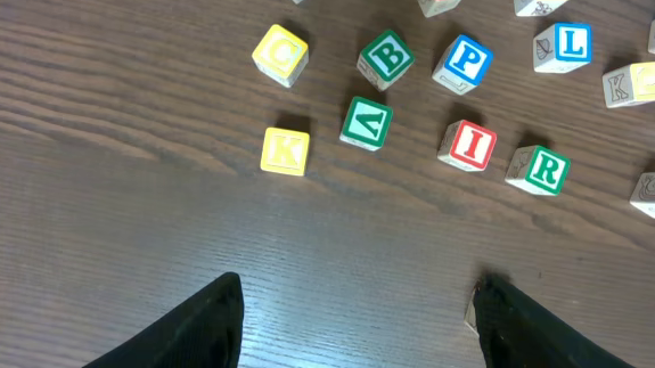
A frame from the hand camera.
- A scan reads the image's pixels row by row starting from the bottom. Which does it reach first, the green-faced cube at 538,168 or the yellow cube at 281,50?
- the green-faced cube
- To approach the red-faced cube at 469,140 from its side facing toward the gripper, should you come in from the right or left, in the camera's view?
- left
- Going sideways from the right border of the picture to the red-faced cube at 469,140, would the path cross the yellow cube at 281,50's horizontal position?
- no
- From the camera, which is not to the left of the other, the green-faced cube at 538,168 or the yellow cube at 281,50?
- the green-faced cube
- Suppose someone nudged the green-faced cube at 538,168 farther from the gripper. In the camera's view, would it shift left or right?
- right
